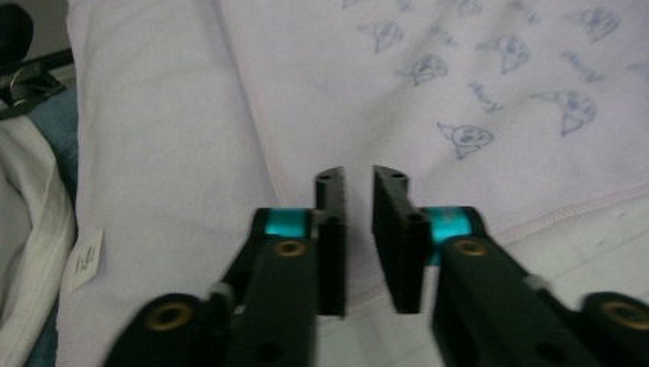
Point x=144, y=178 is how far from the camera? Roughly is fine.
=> 19 cm
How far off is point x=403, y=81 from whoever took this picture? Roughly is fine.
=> 20 cm
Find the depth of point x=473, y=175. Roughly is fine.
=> 16 cm
